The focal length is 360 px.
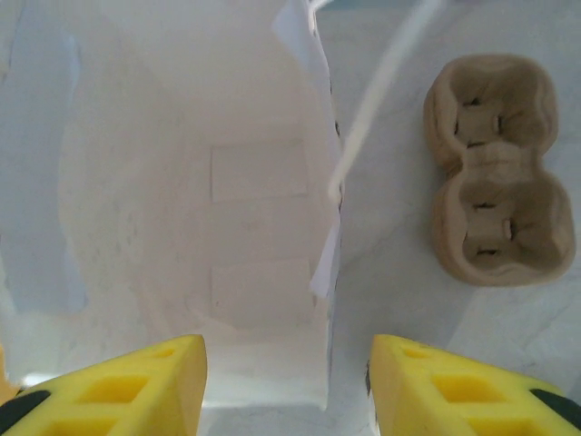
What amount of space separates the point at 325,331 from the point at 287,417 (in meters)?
0.093

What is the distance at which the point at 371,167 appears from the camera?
0.405 m

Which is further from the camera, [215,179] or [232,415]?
[215,179]

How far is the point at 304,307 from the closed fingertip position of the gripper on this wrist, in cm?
29.2

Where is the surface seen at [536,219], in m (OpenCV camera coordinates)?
(0.225, 0.000, 0.317)

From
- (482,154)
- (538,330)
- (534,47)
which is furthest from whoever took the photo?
(534,47)

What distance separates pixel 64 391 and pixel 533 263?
357 millimetres

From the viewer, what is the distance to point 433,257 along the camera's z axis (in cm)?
37.9

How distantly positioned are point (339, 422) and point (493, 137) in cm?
32.6

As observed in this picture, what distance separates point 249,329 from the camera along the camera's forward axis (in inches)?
14.88

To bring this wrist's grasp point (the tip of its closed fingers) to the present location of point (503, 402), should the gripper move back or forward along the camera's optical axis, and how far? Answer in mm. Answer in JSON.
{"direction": "back", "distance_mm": 34}

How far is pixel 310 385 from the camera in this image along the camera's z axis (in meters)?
0.362

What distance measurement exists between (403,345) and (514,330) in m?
0.356

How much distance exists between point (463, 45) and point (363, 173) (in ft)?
0.672

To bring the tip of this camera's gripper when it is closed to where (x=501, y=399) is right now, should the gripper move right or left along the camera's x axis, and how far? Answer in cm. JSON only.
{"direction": "right", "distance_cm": 3.7}

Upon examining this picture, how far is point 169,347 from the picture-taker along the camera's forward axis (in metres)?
0.081

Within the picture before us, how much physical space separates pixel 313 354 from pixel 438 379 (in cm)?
31.8

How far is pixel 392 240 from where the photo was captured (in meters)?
0.386

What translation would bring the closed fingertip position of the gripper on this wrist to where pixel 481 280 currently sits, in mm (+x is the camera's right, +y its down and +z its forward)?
(164, 16, 204)

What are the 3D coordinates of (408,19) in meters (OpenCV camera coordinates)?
(0.156, -0.251, 0.444)

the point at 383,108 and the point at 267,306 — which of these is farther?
the point at 383,108

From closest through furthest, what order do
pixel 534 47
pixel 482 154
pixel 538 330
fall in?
pixel 482 154 → pixel 538 330 → pixel 534 47

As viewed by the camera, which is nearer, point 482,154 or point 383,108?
point 482,154

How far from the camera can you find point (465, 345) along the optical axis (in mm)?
359

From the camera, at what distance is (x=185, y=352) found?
3.07 inches

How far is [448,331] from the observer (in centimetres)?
36.3

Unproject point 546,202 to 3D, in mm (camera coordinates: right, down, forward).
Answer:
(230, -15, 310)
